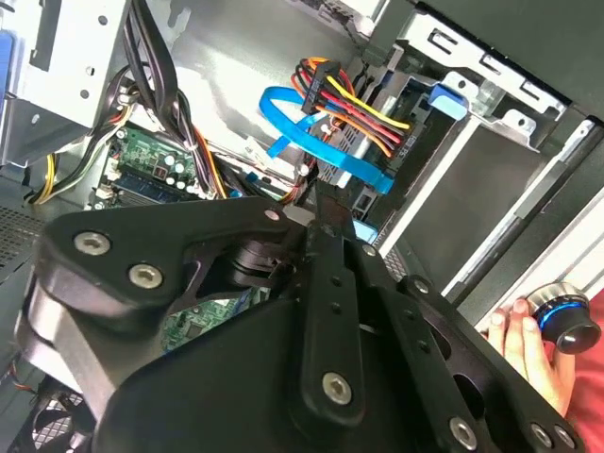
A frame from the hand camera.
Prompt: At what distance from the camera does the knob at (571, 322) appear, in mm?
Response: 386 mm.

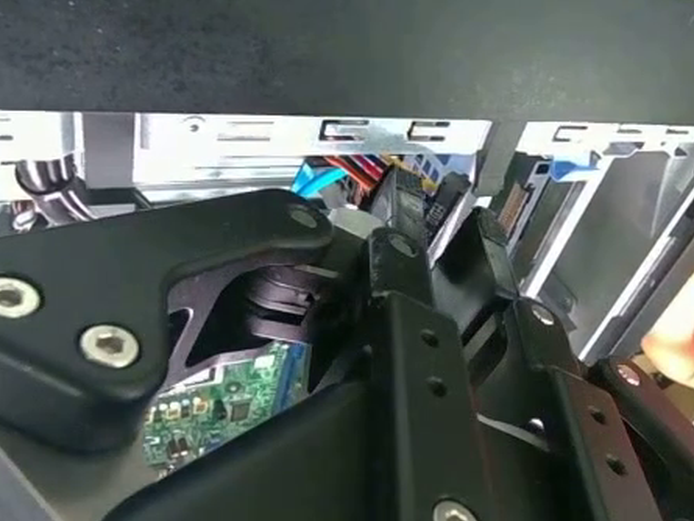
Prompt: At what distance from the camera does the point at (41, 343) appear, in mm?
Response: 69 mm.

